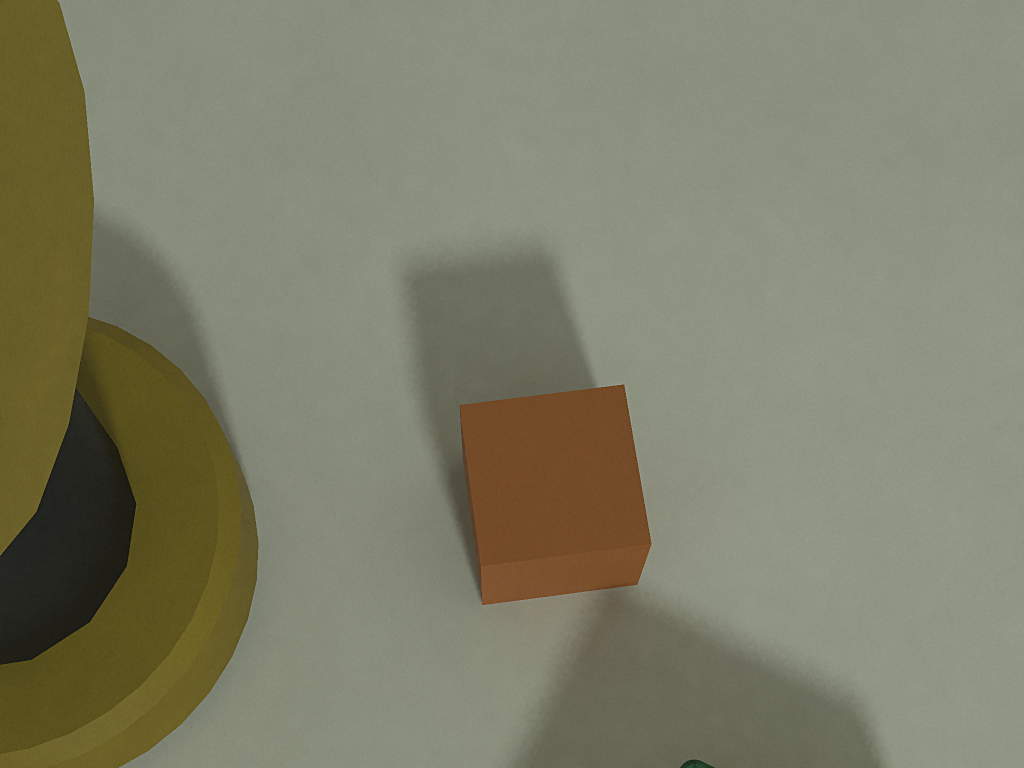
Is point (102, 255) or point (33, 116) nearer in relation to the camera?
point (33, 116)

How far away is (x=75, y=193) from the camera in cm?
23.6

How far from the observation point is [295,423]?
1.259 feet

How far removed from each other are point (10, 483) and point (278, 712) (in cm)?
15.5

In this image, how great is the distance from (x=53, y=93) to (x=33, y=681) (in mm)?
148

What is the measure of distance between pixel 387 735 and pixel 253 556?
0.163 ft

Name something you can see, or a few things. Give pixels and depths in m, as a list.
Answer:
- block (554,494): 0.341 m

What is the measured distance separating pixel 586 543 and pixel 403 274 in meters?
0.096

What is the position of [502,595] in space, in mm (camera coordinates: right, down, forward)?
(-2, 47, 362)

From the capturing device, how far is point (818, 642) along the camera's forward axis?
14.42 inches

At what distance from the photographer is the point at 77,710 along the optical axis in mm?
325

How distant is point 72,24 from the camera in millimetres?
422

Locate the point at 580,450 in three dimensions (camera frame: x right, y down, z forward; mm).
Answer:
(15, 14, 344)

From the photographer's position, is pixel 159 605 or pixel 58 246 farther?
pixel 159 605

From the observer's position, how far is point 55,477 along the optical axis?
281 millimetres

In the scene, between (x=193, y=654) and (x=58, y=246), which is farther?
(x=193, y=654)

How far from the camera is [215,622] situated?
0.335m

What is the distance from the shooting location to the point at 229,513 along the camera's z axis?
0.341 metres
